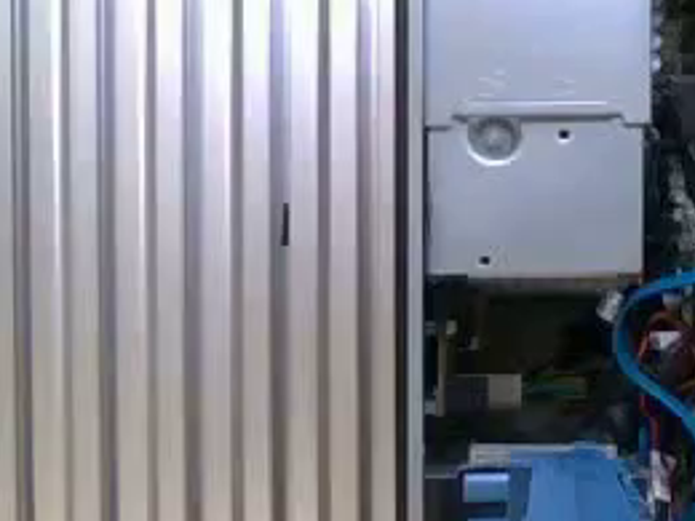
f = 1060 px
What's the z-distance of the spot at pixel <241, 458> from the camera?
[a] 48.1 centimeters
[b] 67.9 centimeters
[c] 34.1 centimeters
Answer: a
Estimate the camera's range to the spot at pixel <233, 503>.
[a] 47.8 centimeters
[b] 6.3 centimeters
[c] 12.4 centimeters
[d] 24.3 centimeters
Answer: a
Which is at less depth: the spot at pixel <509, 287> or the spot at pixel <354, 444>?
[a] the spot at pixel <509, 287>
[b] the spot at pixel <354, 444>
Answer: a
the camera and the spot at pixel <252, 126> less than 33 centimeters apart?
[a] Yes
[b] No
Answer: b
Quick one: the spot at pixel <661, 471> or the spot at pixel <346, 94>, which is farther out from the camera?
[a] the spot at pixel <346, 94>
[b] the spot at pixel <661, 471>
Answer: a
How much distance lies between the spot at pixel <252, 126> and the spot at pixel <346, 94>, point to point?
[a] 4.4 centimeters
[b] 2.3 centimeters
Answer: a
Estimate the true distance between the spot at pixel <233, 503> and the spot at pixel <509, 287>.
[a] 19.7 centimeters
[b] 10.9 centimeters
Answer: a
